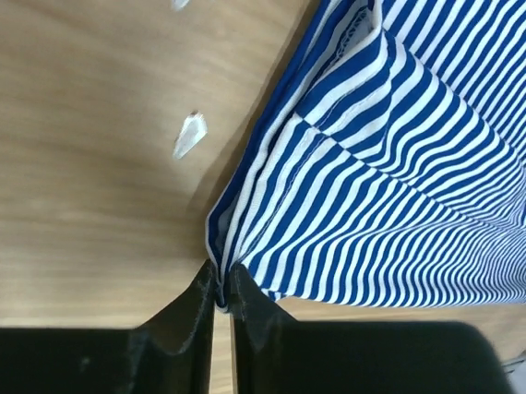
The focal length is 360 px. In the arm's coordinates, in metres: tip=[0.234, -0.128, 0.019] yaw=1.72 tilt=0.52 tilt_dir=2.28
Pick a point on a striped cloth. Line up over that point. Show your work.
Striped cloth: pixel (375, 193)
Spot straight below the gripper: (211, 251)
Offset right in the image ≈ 0.086 m
Offset up in the image ≈ 0.011 m
Image right, in the arm's axes = (cos(yaw), sin(yaw)) = (cos(1.72), sin(1.72)) = (-0.149, 0.989)
Image up, in the arm's axes = (-sin(yaw), cos(yaw)) = (-0.989, -0.149)
Move = offset right * image right + offset up * image up = 0.086 * (-0.149, 0.989) + 0.011 * (-0.989, -0.149) = (-0.024, 0.083) m
New position = tip + move = (0.234, -0.128) + (-0.024, 0.083) = (0.210, -0.045) m
Distance to move = sqrt((-0.024)^2 + 0.083^2) = 0.086 m
Lined up already (within 0.02 m)? 0.086 >= 0.02, so no
